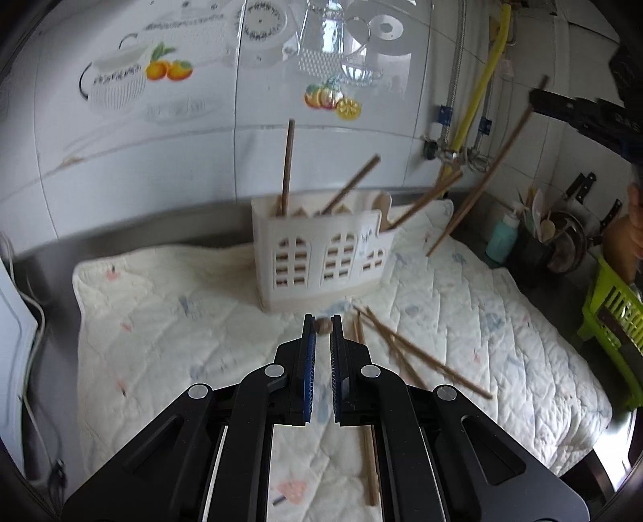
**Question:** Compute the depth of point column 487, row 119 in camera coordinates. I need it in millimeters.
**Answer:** I'd say 405 millimeters.

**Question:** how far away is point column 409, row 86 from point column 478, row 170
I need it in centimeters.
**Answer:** Just about 26.0 centimeters.

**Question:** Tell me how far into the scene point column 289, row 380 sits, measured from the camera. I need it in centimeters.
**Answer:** Roughly 7.8 centimeters from the viewpoint.

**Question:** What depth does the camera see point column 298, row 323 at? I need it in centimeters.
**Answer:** Roughly 31.8 centimeters.

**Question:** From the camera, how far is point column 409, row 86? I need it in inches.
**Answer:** 13.8 inches, roughly.

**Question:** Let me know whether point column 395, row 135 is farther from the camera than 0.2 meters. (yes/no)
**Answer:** Yes.

